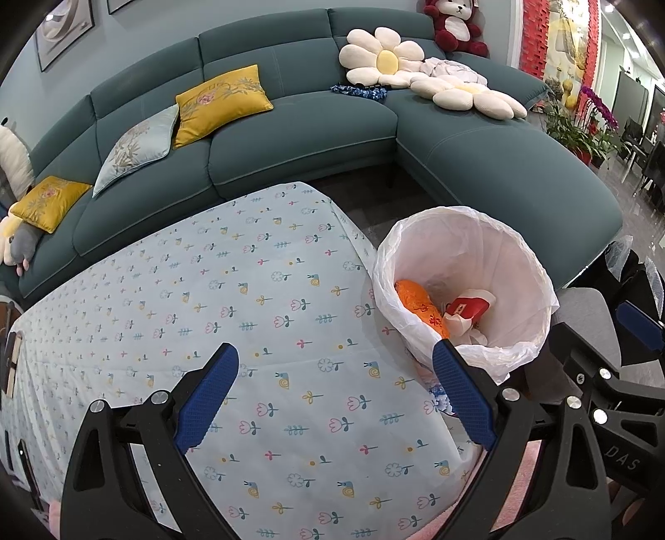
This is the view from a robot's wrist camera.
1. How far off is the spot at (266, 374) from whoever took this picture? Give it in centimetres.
26.3 cm
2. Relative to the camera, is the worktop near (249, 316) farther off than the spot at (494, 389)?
Yes
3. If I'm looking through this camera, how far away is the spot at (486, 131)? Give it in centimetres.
62.8 cm
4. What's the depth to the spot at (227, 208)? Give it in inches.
17.7 in
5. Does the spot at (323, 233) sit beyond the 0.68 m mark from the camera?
No
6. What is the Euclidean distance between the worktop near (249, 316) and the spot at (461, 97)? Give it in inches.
38.2 in
